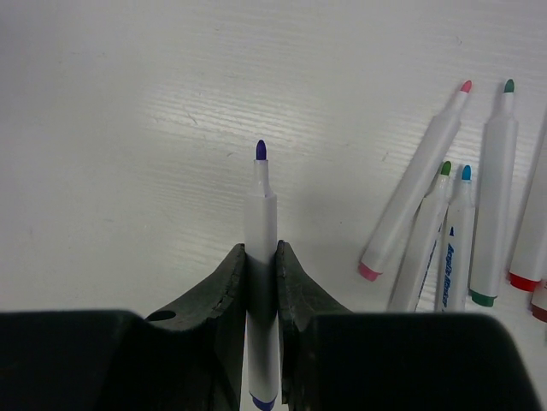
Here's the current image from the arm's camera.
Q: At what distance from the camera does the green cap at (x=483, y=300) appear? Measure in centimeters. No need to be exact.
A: 17 centimeters
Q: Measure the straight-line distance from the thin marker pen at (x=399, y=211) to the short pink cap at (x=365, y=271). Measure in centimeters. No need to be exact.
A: 4 centimeters
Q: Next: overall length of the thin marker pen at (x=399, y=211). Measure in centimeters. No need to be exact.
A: 11 centimeters
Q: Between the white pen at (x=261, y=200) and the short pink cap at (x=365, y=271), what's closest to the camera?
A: the white pen
